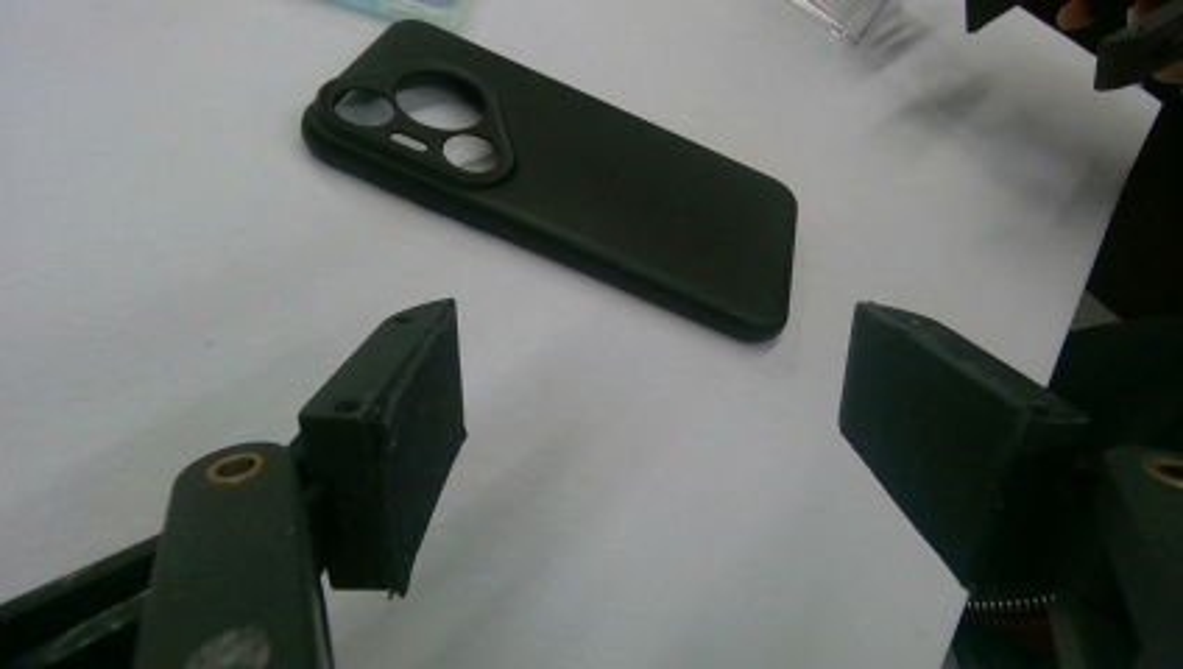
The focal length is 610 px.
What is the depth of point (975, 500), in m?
0.07
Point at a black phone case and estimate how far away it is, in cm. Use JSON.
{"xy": [606, 193], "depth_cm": 20.2}
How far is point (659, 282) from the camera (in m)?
0.19
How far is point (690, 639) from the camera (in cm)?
14.4
